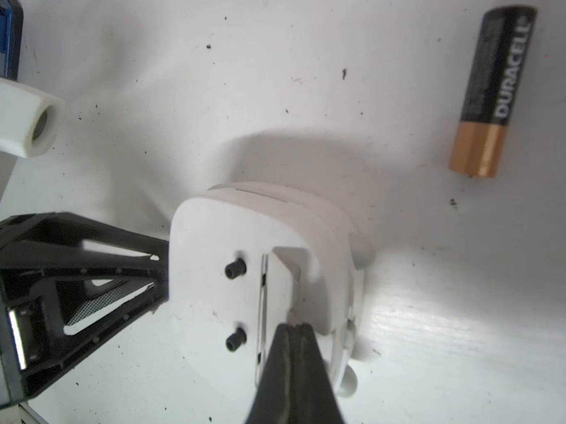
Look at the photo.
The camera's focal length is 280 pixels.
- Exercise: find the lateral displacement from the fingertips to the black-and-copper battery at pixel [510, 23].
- 6.4 centimeters right
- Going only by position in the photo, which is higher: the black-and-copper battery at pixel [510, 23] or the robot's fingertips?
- the black-and-copper battery at pixel [510, 23]
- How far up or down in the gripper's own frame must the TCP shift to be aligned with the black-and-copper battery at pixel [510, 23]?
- 9.0 centimeters up
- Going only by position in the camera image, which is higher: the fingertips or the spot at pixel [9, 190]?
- the spot at pixel [9, 190]
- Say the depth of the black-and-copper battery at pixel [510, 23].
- 8.1 centimeters
